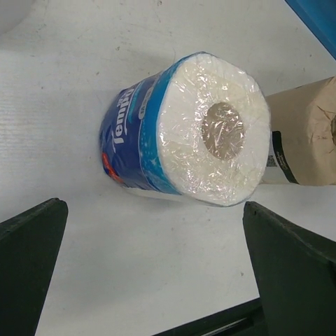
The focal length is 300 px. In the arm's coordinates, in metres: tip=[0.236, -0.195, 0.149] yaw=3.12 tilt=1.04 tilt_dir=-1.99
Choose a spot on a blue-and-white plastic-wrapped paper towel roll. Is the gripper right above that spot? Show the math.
Blue-and-white plastic-wrapped paper towel roll: pixel (190, 130)
Spot straight below the gripper: (71, 194)
Offset right in the image ≈ 0.045 m
Offset up in the image ≈ 0.046 m
Image right, in the arm's axes = (cos(yaw), sin(yaw)) = (cos(3.12), sin(3.12)) = (-1.000, 0.022)
Image up, in the arm's axes = (-sin(yaw), cos(yaw)) = (-0.022, -1.000)
Move = offset right × image right + offset up × image up = 0.045 × (-1.000, 0.022) + 0.046 × (-0.022, -1.000) = (-0.046, -0.045) m
Goal = tip + move = (0.236, -0.195) + (-0.046, -0.045) = (0.190, -0.240) m
Distance to move = √((-0.046)² + (-0.045)²) = 0.064 m
Lined up (within 0.02 m)? 0.064 ≥ 0.02, so no
